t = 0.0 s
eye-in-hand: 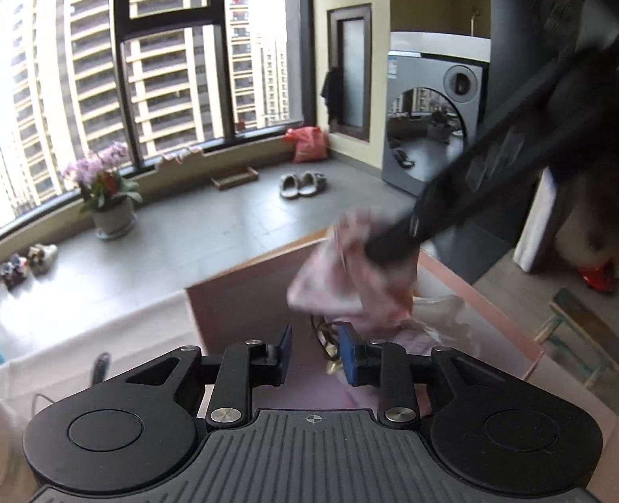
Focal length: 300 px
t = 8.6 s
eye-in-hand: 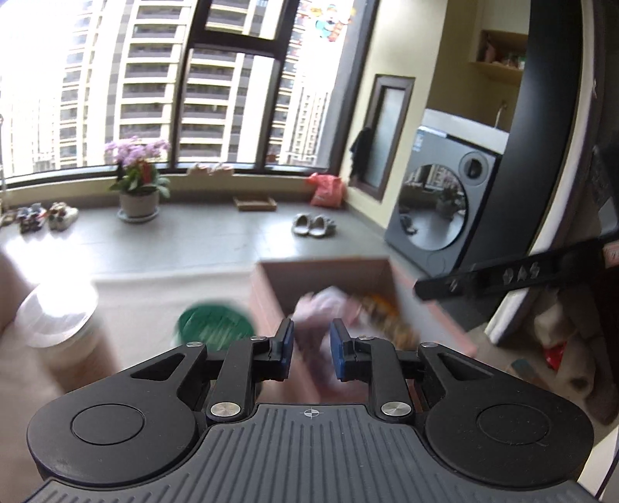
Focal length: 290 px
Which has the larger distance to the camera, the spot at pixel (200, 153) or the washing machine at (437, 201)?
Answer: the spot at pixel (200, 153)
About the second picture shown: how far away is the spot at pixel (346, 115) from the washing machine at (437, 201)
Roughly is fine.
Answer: 1.2 meters
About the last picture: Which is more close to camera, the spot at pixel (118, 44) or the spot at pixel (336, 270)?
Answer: the spot at pixel (336, 270)
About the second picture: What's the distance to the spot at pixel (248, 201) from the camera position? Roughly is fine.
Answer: 2.1 meters
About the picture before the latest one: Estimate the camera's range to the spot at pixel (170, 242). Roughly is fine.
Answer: 1.3 meters
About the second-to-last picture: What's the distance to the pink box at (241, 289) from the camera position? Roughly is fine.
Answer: 0.2 meters
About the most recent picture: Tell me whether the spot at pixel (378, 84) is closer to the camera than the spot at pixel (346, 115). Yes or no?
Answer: yes
